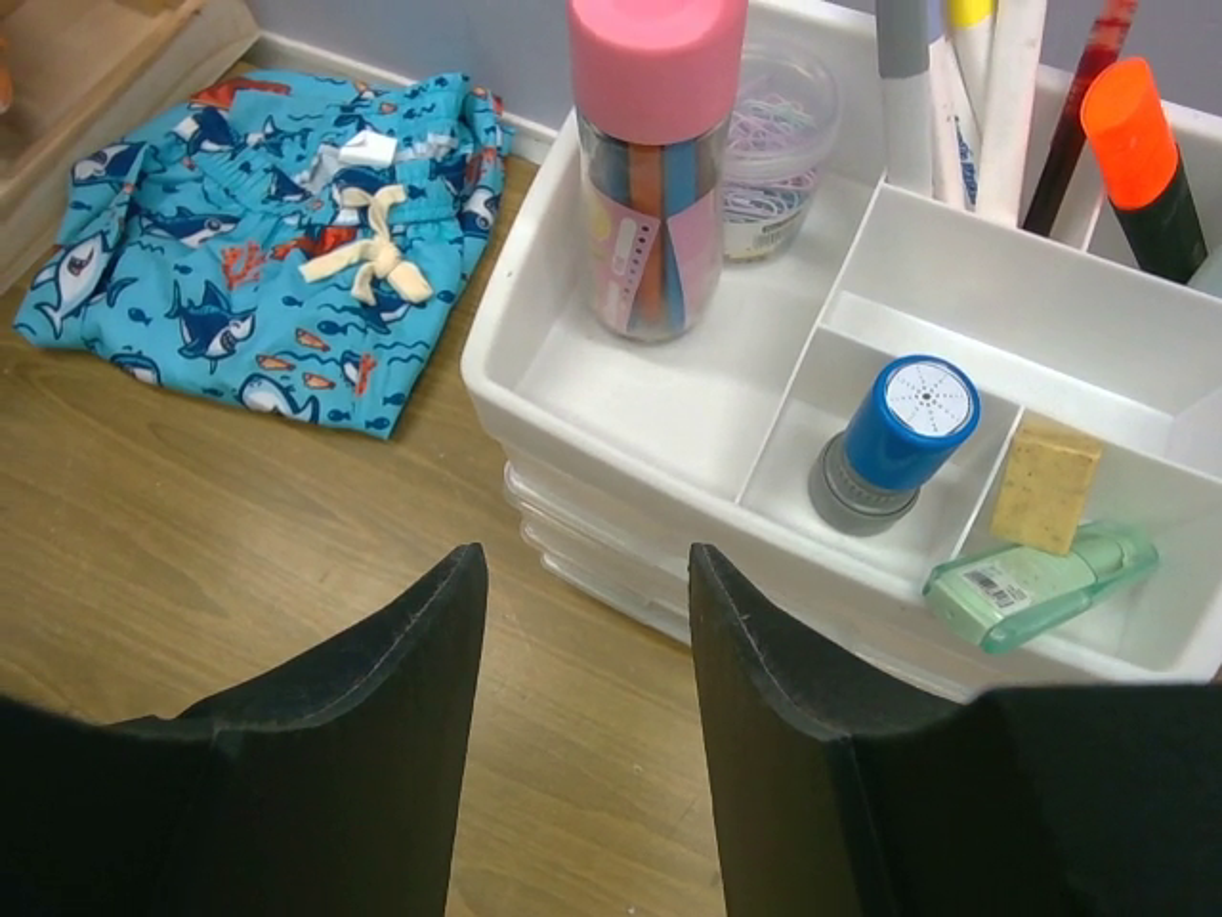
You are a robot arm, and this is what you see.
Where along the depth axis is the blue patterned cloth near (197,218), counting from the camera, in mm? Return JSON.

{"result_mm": 534}

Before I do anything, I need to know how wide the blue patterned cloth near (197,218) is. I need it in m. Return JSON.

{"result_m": 0.309}

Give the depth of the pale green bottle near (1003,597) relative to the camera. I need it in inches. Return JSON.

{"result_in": 7.7}

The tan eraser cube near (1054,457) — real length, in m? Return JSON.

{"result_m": 0.035}

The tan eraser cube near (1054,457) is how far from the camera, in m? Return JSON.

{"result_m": 0.205}

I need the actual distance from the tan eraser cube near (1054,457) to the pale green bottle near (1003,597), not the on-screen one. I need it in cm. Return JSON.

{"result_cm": 4.2}

